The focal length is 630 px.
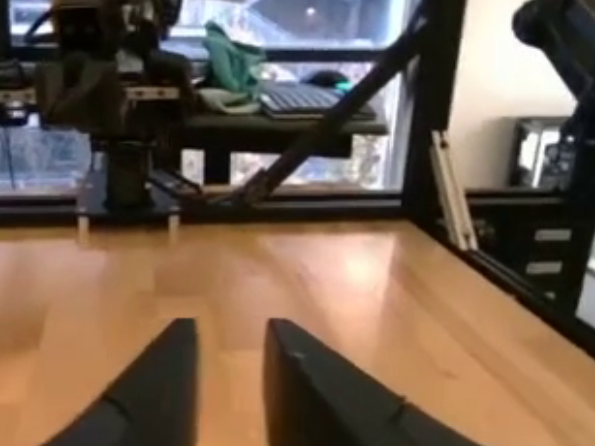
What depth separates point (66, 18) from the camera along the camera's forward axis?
0.529 meters

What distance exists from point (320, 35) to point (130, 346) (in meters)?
3.371

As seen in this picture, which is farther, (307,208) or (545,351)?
(307,208)

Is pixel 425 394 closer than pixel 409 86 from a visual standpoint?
Yes

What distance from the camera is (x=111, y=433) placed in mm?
62

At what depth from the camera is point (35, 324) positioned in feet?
1.601

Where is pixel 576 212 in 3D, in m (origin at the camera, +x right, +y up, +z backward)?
(0.347, 0.013, -0.881)

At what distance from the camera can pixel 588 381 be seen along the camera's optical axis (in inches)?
19.34

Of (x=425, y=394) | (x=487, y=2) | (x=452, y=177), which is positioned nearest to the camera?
(x=425, y=394)

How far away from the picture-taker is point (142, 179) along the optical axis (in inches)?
28.87

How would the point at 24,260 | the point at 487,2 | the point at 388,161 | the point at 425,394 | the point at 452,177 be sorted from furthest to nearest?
the point at 487,2 → the point at 388,161 → the point at 452,177 → the point at 24,260 → the point at 425,394

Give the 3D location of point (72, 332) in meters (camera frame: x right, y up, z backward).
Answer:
(-0.182, -0.089, -0.484)

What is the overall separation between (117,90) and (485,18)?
11.248 feet

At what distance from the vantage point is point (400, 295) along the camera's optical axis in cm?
60.9

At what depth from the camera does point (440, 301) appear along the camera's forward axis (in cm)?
60.2

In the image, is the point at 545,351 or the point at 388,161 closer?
the point at 545,351

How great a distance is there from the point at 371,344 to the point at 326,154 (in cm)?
57.6

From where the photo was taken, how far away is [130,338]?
19.01 inches

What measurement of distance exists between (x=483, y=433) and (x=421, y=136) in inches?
17.77

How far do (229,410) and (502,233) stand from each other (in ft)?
1.826

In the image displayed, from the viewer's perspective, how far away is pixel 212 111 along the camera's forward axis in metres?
1.143

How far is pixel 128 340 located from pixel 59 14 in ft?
0.956

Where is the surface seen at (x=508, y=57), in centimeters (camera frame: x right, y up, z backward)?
(111.8, 90.1, -371.3)
